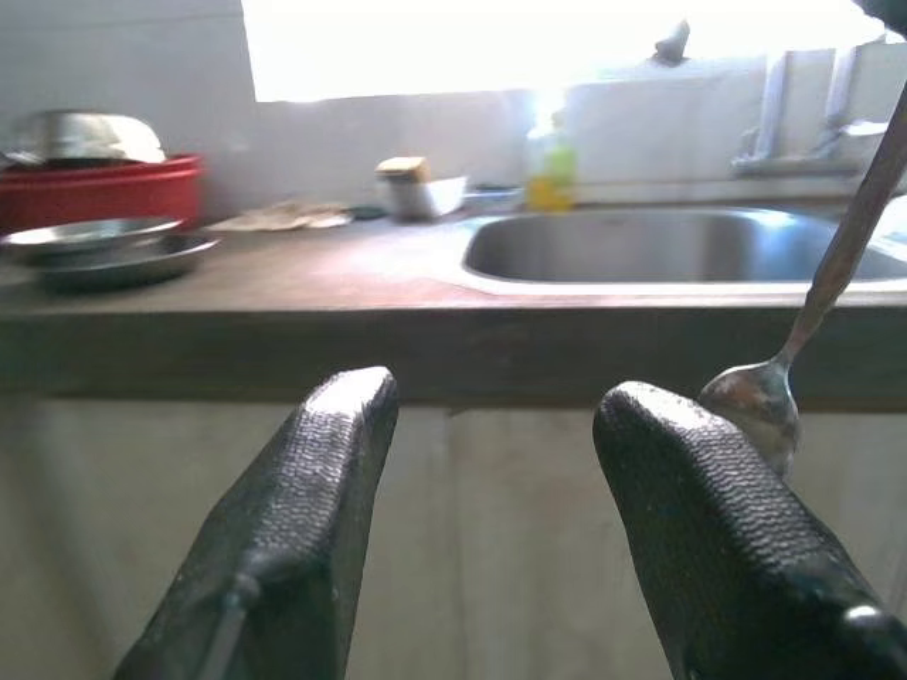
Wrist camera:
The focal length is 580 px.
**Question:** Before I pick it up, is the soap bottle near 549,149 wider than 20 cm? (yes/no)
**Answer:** no

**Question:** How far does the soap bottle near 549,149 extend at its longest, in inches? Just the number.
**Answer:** 5.7

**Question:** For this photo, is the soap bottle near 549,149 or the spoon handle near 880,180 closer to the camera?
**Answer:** spoon handle

